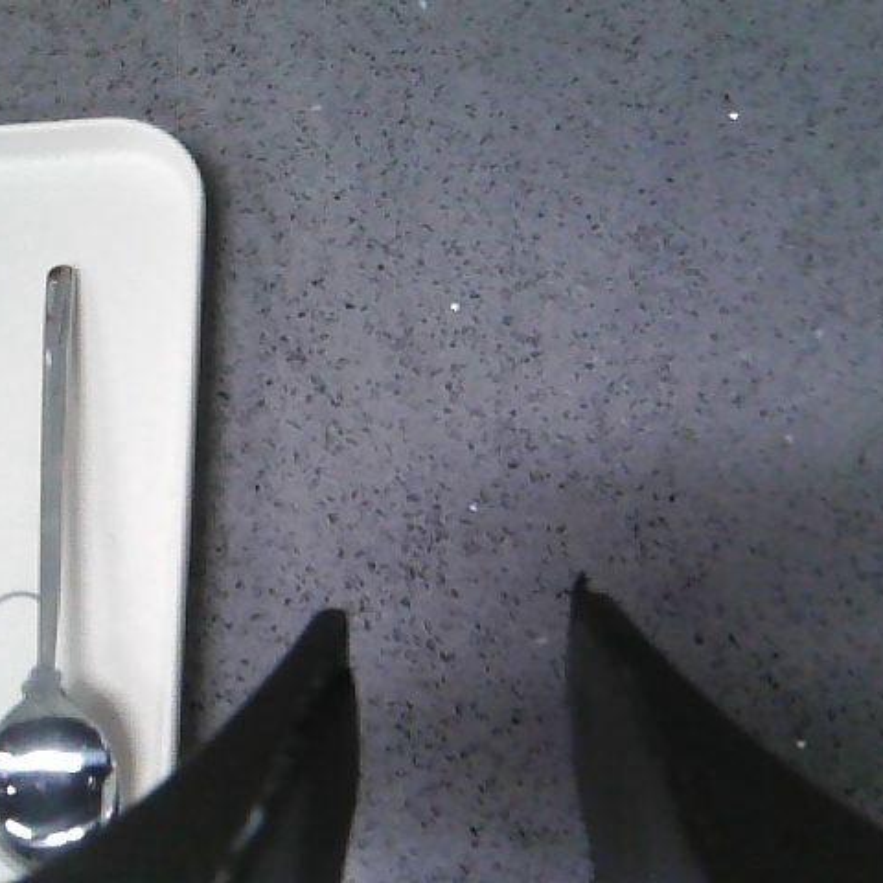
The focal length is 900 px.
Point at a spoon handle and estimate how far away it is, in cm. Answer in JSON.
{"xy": [59, 280], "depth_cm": 29.9}
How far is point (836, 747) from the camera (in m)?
0.242
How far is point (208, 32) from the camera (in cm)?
33.7
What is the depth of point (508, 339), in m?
0.289
